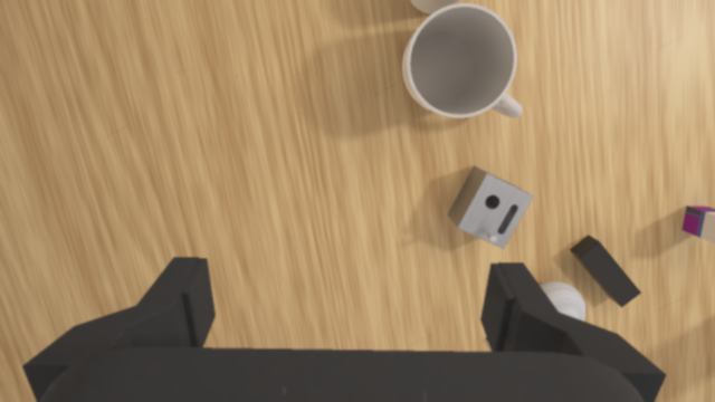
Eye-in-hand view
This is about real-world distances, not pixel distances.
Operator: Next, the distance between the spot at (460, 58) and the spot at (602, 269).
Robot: roughly 0.269 metres
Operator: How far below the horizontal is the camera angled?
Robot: roughly 77°
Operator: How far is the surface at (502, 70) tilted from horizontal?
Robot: roughly 89°
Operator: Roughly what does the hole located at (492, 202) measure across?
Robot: roughly 0.014 metres
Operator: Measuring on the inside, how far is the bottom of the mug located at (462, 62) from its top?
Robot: roughly 0.092 metres
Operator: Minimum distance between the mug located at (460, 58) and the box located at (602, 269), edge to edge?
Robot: roughly 0.171 metres
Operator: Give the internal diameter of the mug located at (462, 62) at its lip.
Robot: roughly 0.084 metres
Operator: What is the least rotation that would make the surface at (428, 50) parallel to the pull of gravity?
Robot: roughly 90°
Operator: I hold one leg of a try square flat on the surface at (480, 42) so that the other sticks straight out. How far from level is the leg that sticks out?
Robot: roughly 7°
